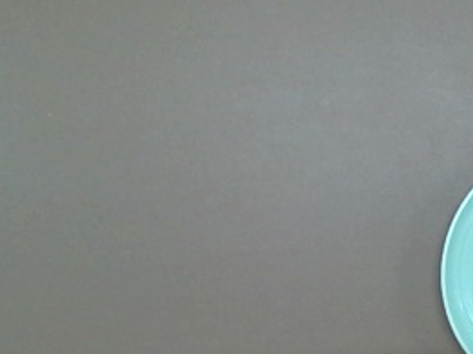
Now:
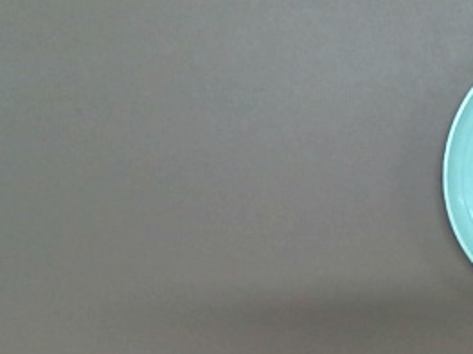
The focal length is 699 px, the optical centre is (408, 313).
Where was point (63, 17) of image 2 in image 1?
[90, 131]
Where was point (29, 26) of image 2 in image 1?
[58, 139]
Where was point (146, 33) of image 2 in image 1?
[166, 145]
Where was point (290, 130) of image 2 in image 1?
[297, 232]
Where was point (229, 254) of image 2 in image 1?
[237, 348]
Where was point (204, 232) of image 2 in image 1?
[213, 328]
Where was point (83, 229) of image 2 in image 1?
[99, 324]
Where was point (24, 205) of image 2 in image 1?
[43, 302]
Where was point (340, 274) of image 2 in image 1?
out of view
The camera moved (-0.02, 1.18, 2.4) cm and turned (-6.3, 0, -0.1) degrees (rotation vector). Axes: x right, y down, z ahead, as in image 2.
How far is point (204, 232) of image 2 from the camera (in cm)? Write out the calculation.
Match in image 1: (213, 328)
Lens distortion: small
Corrected for the turn = (213, 328) rotated by (6.3, 0, 0.1) degrees = (212, 251)
Parallax in y = 251 - 232 = 19 px
Pixels from centre = 251 - 313 = -62 px
Depth = (focal length · move down - pixels from centre · move ahead) / parallax = (699 · 1.18 - (-62) · 2.4) / 19 = (824.82 - (-148.8)) / 19 = 973.62 / 19 = 51.2 cm
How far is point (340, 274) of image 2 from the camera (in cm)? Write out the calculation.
Match in image 1: out of view, so can't triangulate
Depth ≈ 52.4 cm
